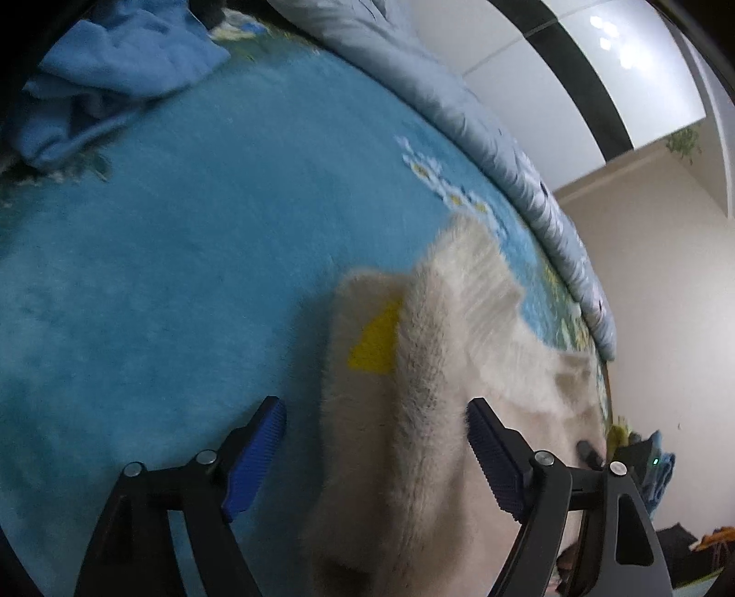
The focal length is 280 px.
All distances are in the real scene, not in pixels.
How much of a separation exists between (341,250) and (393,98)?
0.39 m

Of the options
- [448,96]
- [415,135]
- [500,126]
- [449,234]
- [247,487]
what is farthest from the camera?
[500,126]

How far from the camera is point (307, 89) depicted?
0.768 ft

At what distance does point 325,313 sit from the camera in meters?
0.16

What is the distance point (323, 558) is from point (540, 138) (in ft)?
6.86

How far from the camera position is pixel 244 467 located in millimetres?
72

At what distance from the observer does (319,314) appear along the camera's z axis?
15.6cm

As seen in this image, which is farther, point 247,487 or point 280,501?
point 280,501

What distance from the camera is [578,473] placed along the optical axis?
0.06 meters

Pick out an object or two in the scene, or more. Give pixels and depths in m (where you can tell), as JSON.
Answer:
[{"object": "blue floral blanket", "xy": [183, 276], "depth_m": 0.113}, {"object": "crumpled blue garment", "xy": [105, 82]}, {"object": "fuzzy cream sweater", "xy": [414, 413]}]

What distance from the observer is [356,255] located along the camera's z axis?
19.0 cm

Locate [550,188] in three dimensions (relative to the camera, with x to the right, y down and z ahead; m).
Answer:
(1.299, -0.970, 1.581)

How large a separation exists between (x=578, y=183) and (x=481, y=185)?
3.66 metres

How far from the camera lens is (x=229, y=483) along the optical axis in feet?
0.20

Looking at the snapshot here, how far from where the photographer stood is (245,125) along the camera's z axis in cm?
16.5

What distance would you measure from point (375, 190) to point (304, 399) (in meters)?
0.19

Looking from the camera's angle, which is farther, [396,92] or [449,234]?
[396,92]

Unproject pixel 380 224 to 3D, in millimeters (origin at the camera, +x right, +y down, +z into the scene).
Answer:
(7, -80, 221)
